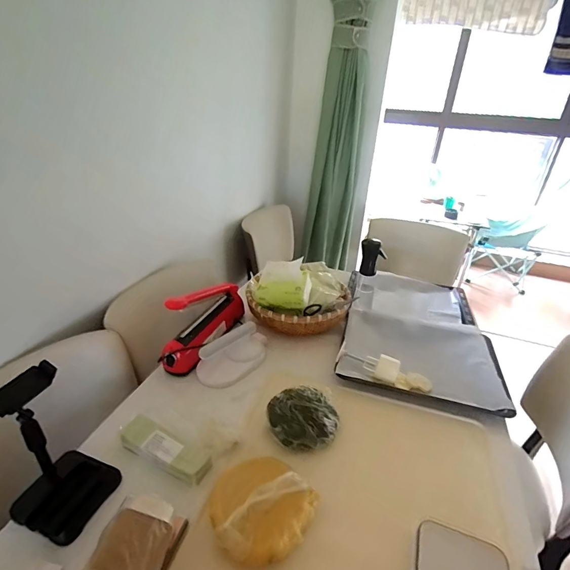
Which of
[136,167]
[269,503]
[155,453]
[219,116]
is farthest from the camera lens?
[219,116]

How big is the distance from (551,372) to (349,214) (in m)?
1.227

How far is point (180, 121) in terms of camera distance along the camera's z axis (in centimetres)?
122.8

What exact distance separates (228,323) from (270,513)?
52.6 centimetres

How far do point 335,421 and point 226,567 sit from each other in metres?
0.295

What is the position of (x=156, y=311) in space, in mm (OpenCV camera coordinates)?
(-360, 73, 988)

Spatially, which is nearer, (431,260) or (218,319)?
(218,319)

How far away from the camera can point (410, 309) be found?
3.655ft

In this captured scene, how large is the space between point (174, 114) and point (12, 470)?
1.078 meters

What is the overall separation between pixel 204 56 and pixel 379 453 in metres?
1.330

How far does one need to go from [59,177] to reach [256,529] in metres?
0.755

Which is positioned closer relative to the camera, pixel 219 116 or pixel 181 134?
pixel 181 134

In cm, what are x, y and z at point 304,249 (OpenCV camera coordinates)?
(11.3, -20.6, 204.2)

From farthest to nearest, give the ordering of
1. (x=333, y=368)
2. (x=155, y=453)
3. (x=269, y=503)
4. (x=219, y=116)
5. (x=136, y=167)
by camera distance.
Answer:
(x=219, y=116) > (x=136, y=167) > (x=333, y=368) > (x=155, y=453) > (x=269, y=503)

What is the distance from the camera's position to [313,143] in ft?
6.568

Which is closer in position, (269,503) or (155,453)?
(269,503)

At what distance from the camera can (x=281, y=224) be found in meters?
1.783

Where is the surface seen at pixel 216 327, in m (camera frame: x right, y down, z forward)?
(-0.179, 0.111, 0.931)

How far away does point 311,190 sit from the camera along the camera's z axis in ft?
6.304

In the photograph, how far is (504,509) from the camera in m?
0.592

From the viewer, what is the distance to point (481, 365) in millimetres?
877

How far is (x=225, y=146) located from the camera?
1.462m

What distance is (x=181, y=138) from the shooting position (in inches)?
49.63
